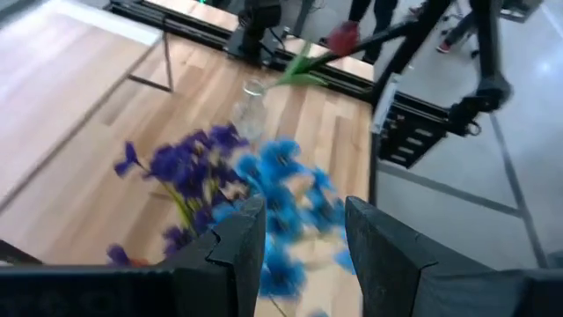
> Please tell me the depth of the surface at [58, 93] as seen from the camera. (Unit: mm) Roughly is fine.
It's roughly 393 mm from the lens.
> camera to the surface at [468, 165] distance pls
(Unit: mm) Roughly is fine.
Around 2044 mm.
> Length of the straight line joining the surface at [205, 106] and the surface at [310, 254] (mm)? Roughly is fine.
~388 mm
